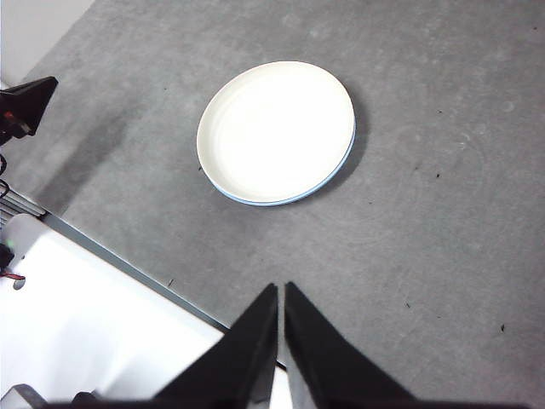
Depth-wise, of the blue plate at [341, 164] and the white plate at [274, 129], the nearer is the blue plate.
Depth-wise, of the surface at [75, 242] and the desk at [426, 214], the nearer is the desk at [426, 214].
Depth-wise, of the surface at [344, 189] and the surface at [398, 286], the nearer is the surface at [398, 286].
Depth-wise, of the surface at [55, 271] and the surface at [302, 360], the nearer is the surface at [302, 360].
